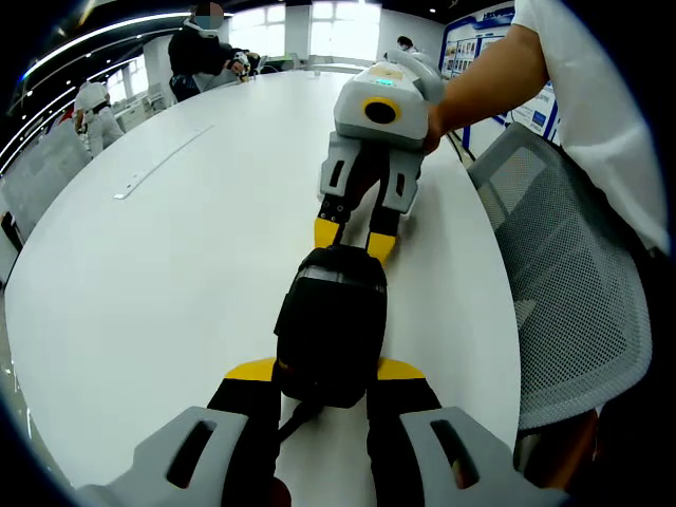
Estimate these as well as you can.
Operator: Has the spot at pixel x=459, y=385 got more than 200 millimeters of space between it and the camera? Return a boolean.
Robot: false
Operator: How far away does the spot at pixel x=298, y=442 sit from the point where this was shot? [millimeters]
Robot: about 108 millimeters
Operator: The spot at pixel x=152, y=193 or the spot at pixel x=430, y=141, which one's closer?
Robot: the spot at pixel x=430, y=141
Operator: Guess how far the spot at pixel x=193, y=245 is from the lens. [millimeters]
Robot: about 199 millimeters
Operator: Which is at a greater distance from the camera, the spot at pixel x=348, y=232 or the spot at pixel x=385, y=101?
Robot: the spot at pixel x=348, y=232
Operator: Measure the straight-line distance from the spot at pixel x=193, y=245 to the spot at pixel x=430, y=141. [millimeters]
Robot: about 264 millimeters
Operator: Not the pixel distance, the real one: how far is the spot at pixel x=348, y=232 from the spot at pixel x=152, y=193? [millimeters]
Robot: about 307 millimeters
